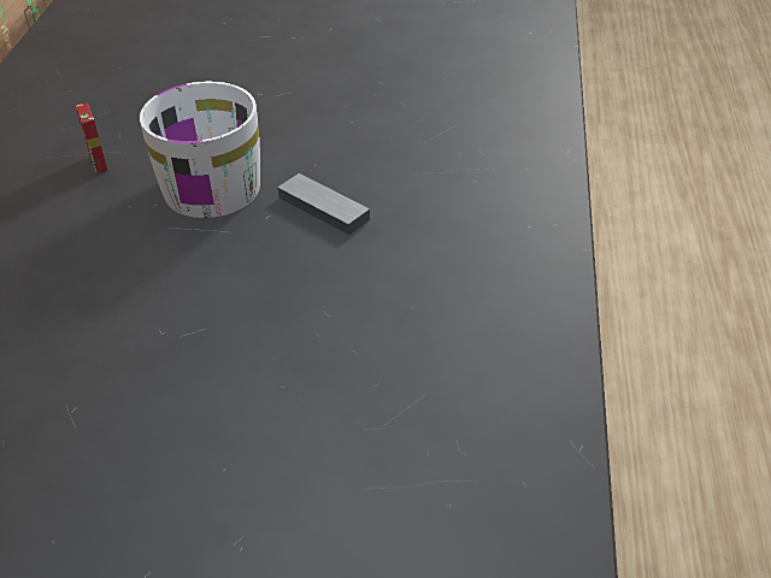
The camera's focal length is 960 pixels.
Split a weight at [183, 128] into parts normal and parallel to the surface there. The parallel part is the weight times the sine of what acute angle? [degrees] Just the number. 86
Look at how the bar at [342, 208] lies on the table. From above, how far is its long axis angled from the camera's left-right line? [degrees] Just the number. 41
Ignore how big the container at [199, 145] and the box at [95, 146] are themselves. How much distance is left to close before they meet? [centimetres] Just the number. 5.9
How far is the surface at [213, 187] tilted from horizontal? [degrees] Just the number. 85
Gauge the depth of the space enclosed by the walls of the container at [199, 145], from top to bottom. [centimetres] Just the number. 7.9
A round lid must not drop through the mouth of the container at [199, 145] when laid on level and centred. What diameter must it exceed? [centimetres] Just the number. 9.4
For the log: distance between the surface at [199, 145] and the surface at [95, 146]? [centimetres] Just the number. 14.8
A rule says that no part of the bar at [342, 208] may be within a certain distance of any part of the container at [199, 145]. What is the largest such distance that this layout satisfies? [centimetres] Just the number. 1.9
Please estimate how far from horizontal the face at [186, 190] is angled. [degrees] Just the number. 85
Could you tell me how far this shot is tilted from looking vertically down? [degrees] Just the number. 48
